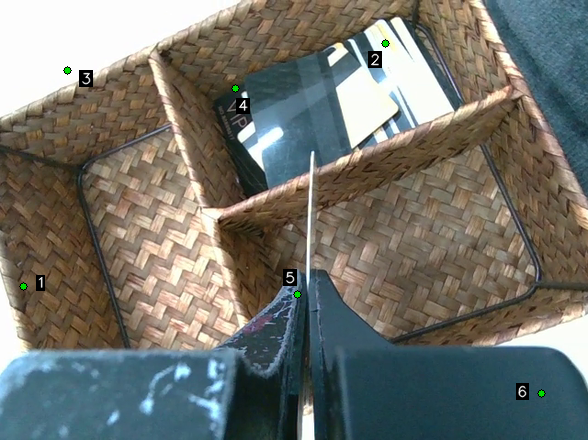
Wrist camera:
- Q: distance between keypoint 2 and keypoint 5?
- It comes to 7 inches.
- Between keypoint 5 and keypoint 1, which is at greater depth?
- Farther: keypoint 1
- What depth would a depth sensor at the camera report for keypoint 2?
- 9 inches.
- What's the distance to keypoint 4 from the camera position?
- The depth is 10 inches.
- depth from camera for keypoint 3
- Depth: 12 inches.
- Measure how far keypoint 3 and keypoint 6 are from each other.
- About 14 inches, straight-line.
